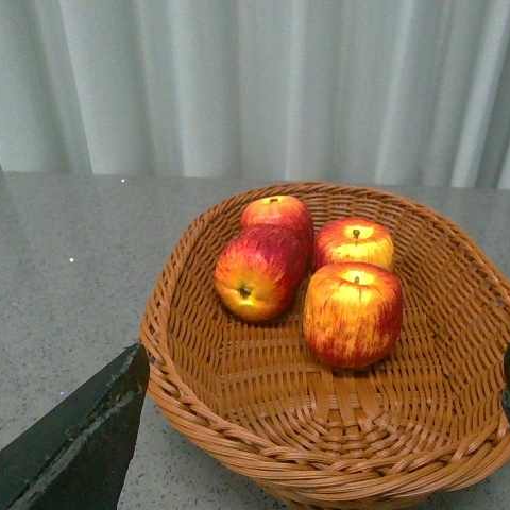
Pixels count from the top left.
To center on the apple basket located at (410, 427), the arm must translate right.
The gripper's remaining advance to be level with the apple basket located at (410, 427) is 8.8 cm.
